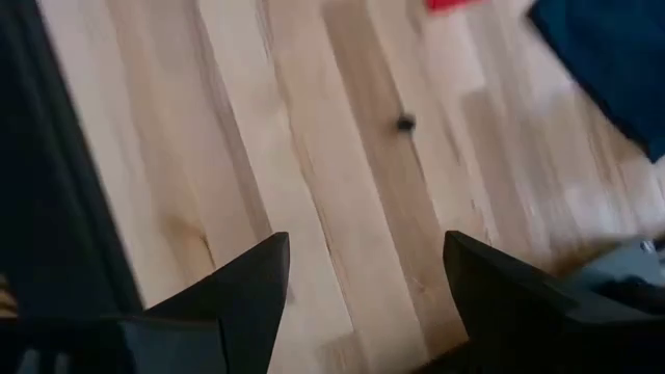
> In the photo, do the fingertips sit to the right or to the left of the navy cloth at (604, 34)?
left
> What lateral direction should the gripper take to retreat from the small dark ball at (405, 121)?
left
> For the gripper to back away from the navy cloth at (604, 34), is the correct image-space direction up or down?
down
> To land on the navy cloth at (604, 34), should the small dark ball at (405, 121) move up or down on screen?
up
